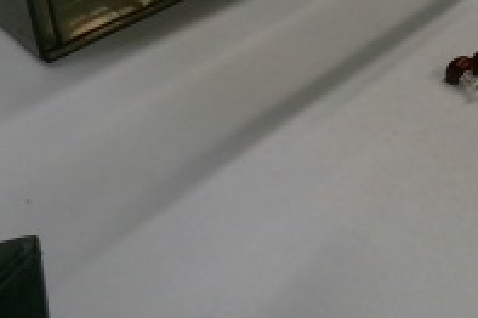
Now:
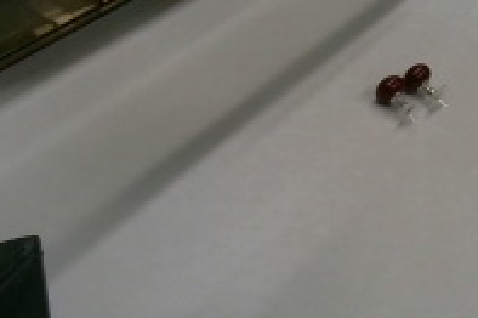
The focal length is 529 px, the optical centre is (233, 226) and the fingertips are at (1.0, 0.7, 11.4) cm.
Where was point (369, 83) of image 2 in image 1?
[440, 62]
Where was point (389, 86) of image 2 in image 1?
[458, 65]
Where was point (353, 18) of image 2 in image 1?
[422, 8]
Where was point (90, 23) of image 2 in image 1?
out of view
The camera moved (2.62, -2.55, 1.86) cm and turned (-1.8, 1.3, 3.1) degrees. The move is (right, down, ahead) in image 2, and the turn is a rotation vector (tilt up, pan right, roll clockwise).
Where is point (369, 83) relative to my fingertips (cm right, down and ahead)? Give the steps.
Match in image 1: (440, 62)
Lens distortion: small
Without the rotation = (440, 62) rotated by (1.8, -1.3, -3.1) degrees = (419, 34)
Disparity in x = 419 - 369 = 50 px
Pixels from centre = 419 - 233 = 186 px
Depth = (focal length × move right - pixels from centre × move ahead) / disparity = (529 × 2.62 - 186 × 1.86) / 50 = (1385.98 - 345.96) / 50 = 1040.02 / 50 = 20.8 cm
Right of the camera = (x - centre x) × depth / focal length = (369 - 233) × 20.8 / 529 = 5.3 cm
Down from the camera = (y - centre y) × depth / focal length = (83 - 226) × 20.8 / 529 = -5.6 cm
From the fingertips = (right, down, depth) - fingertips = (5.3, -5.6, 20.8) - (1.0, 0.7, 11.4) = (4.3, -6.3, 9.4) cm
Would the fingertips close on that exact spot? no
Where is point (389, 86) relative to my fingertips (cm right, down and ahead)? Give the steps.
Match in image 1: (458, 65)
Lens distortion: small
Without the rotation = (458, 65) rotated by (1.8, -1.3, -3.1) degrees = (437, 37)
Disparity in y = 37 - 86 = -49 px
Pixels from centre = 37 - 226 = -189 px
Depth = (focal length × move down - pixels from centre × move ahead) / disparity = (529 × (-2.55) - (-189) × 1.86) / (-49) = (-1348.95 - (-351.54)) / (-49) = -997.41 / (-49) = 20.4 cm
Right of the camera = (x - centre x) × depth / focal length = (389 - 233) × 20.4 / 529 = 6.0 cm
Down from the camera = (y - centre y) × depth / focal length = (86 - 226) × 20.4 / 529 = -5.4 cm
From the fingertips = (right, down, depth) - fingertips = (6.0, -5.4, 20.4) - (1.0, 0.7, 11.4) = (5.0, -6.1, 9.0) cm
Would the fingertips close on that exact spot? no
